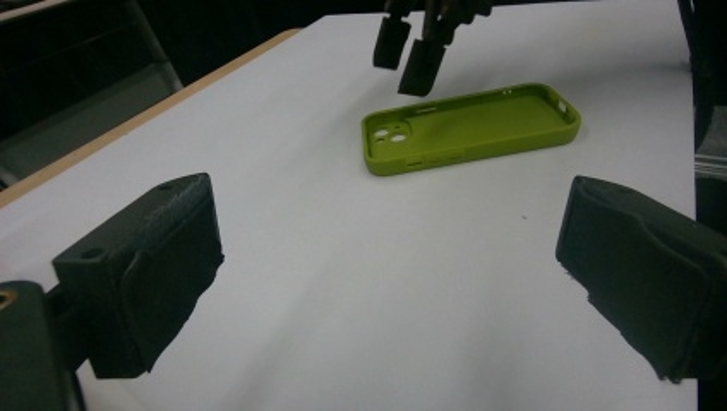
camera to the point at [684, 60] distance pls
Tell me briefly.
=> Around 12.4 inches.
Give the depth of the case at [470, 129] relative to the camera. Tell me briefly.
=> About 11.5 inches from the camera.
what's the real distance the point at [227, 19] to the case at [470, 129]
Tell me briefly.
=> Best guess: 100.3 inches.
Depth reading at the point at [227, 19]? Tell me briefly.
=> The camera is 93.0 inches from the point at [227, 19].
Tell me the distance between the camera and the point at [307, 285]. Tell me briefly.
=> Maybe 8.1 inches.
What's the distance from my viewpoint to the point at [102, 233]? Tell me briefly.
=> The depth is 2.6 inches.
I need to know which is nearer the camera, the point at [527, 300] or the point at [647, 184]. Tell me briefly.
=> the point at [527, 300]
